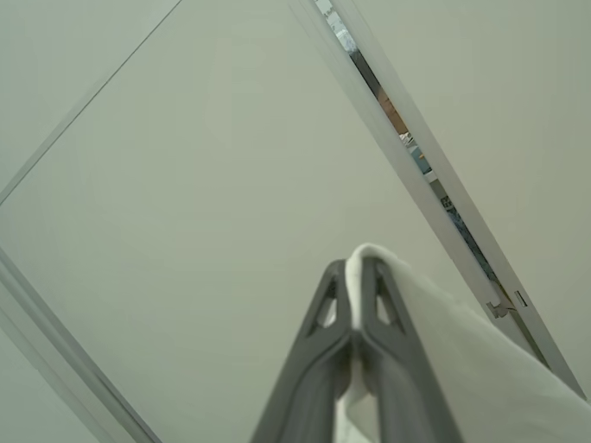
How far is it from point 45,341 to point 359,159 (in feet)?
2.92

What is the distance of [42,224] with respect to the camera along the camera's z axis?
99.7 centimetres

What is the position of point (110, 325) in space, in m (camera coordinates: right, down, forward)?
(-0.440, 0.251, 1.054)

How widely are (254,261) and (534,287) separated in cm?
52.5

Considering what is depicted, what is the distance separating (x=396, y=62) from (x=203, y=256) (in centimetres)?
54.1

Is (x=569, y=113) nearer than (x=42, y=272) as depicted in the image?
Yes

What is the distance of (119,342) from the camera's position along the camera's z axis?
1.06 m

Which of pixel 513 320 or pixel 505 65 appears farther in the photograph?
pixel 513 320

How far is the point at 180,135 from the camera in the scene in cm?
81.9

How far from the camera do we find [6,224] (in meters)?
0.97

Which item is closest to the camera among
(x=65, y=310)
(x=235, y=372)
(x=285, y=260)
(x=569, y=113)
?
(x=569, y=113)

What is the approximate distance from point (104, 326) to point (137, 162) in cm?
43.9

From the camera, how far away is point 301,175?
73.7 cm

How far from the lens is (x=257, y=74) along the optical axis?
0.71 meters

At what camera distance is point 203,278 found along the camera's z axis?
3.021 ft

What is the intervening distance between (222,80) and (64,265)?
0.60m

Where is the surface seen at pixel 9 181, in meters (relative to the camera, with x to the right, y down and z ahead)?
(-0.594, -0.082, 0.945)

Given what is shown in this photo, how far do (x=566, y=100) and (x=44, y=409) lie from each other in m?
1.25

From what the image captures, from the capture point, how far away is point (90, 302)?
1.05 meters

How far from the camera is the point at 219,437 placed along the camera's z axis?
3.496 ft

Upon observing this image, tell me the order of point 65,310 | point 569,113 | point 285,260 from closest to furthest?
point 569,113 → point 285,260 → point 65,310

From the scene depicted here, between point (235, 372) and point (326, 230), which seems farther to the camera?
point (235, 372)

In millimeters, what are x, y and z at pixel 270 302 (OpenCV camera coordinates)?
(-50, 169, 887)
